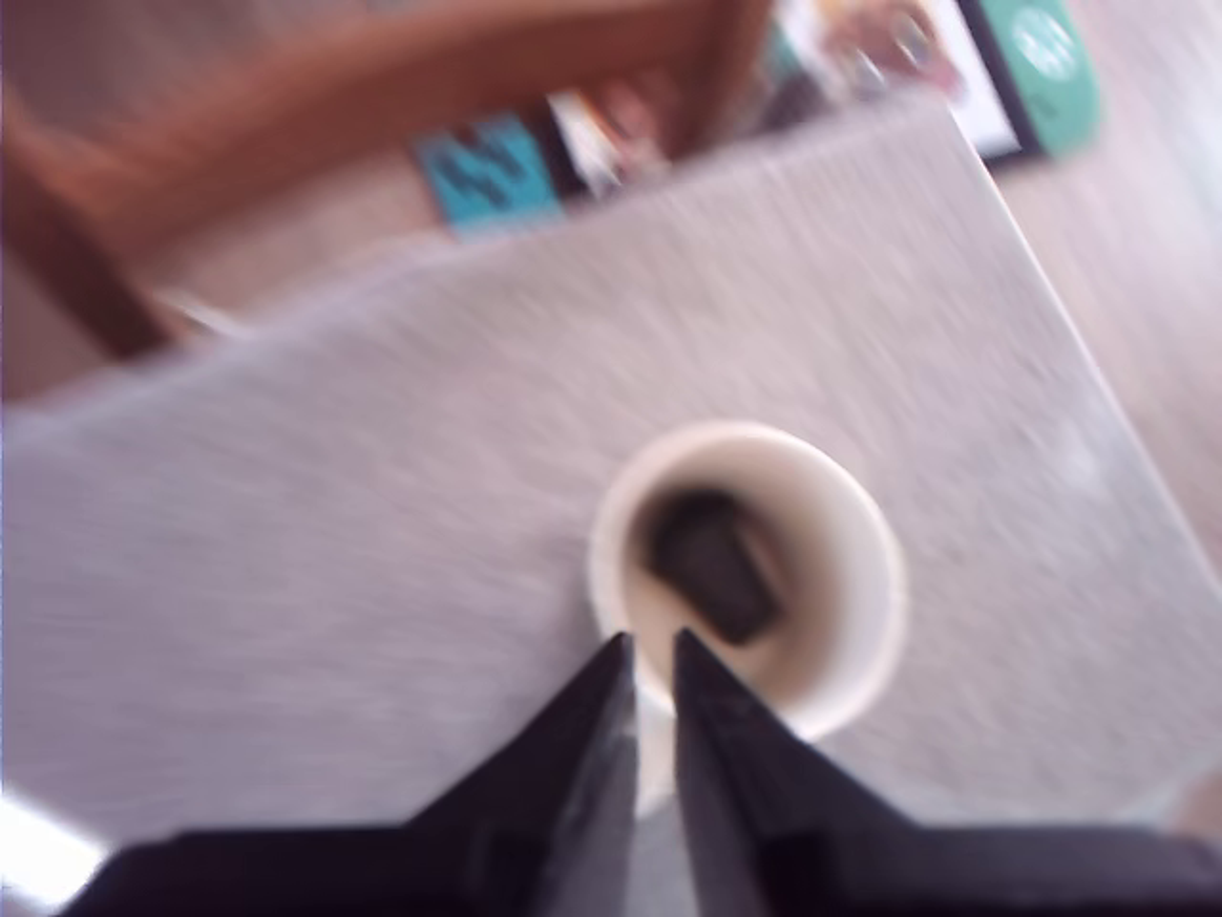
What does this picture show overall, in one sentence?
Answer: A blurry view from above of a pale cup with a dark object inside it, standing on a grey tabletop, with black gripper jaws in front and brown wooden furniture and colourful items beyond the table edge.
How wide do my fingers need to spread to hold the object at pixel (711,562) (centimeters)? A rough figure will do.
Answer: 3
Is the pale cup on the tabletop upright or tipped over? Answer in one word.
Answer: Upright
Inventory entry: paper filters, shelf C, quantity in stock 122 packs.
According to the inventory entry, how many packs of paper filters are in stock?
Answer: 122 packs
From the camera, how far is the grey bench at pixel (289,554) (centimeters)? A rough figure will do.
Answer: 28
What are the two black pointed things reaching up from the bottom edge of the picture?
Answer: The gripper's jaws
